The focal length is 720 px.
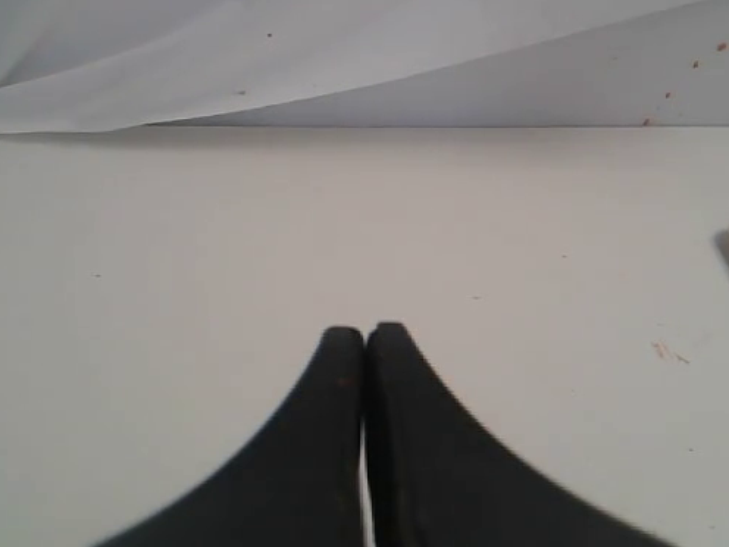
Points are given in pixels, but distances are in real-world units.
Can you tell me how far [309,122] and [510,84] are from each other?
16.6cm

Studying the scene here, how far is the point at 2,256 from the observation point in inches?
17.06

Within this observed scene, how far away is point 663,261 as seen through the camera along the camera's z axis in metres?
0.430

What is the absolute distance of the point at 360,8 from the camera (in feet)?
1.696

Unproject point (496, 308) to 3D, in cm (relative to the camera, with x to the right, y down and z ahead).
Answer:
(7.1, 1.8, 39.4)

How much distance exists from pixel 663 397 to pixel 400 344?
0.884 ft

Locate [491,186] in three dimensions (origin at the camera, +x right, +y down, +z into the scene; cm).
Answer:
(8.9, -6.1, 50.5)

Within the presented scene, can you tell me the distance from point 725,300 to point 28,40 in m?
0.510

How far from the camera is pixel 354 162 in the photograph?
1.755ft

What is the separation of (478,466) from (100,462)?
26.7 centimetres

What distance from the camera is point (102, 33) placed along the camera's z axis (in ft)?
1.751

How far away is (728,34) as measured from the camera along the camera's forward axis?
54.0cm

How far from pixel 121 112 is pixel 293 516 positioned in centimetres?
55.3

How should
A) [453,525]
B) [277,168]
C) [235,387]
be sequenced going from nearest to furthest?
[453,525] < [235,387] < [277,168]

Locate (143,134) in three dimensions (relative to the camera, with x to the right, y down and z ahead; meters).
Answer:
(-0.177, -0.111, 0.572)

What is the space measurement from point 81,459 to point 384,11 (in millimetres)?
366

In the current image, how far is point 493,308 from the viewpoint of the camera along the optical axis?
394 millimetres

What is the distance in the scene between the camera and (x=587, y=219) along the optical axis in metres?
0.467

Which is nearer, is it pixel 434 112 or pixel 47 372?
pixel 47 372

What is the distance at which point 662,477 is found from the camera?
305mm

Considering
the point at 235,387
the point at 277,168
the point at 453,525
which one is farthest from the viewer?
the point at 277,168

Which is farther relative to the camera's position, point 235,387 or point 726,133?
point 726,133
